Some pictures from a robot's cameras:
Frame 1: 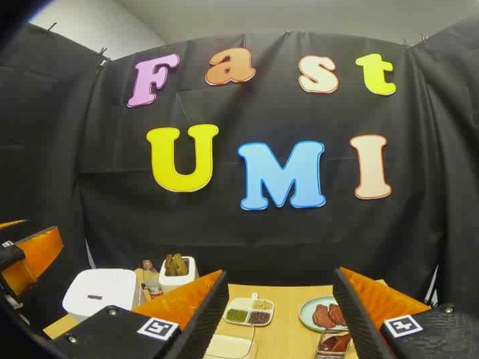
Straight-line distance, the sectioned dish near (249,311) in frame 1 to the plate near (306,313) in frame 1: 0.19 metres.
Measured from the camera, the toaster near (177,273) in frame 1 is 0.64 metres away.
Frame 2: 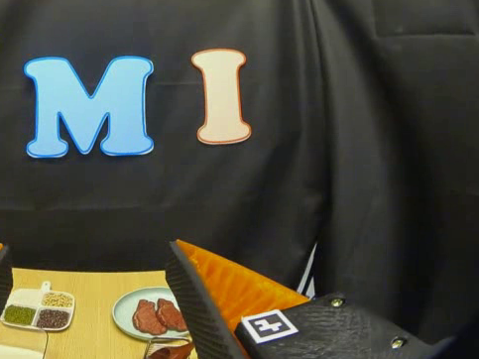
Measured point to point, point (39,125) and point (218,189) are 0.55 metres apart.
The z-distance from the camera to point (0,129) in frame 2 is 0.64 metres.
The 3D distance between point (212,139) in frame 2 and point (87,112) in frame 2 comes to 0.36 metres.
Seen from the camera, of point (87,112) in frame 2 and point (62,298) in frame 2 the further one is point (87,112) in frame 2.
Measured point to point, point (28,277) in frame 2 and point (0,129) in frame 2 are 0.46 metres apart.
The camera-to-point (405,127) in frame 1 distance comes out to 0.76 metres.
